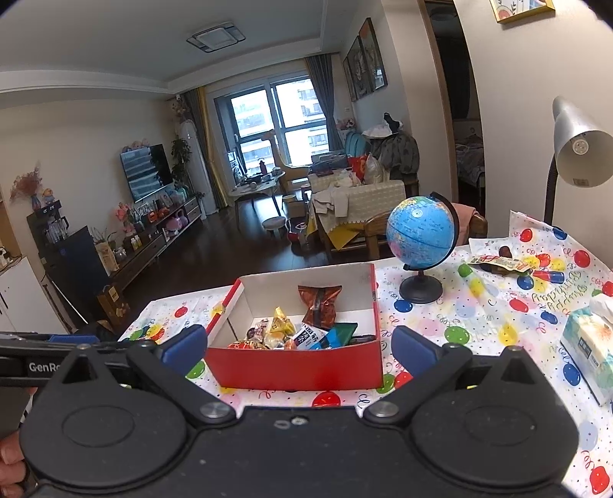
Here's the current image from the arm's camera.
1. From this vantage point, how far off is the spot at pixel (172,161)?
~13.9 ft
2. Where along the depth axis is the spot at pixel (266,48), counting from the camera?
~11.9 ft
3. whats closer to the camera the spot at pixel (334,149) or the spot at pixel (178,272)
The spot at pixel (178,272)
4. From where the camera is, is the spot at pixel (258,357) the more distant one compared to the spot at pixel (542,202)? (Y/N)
N
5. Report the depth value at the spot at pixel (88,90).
~7.1 ft
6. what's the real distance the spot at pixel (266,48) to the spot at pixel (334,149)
~7.0 ft
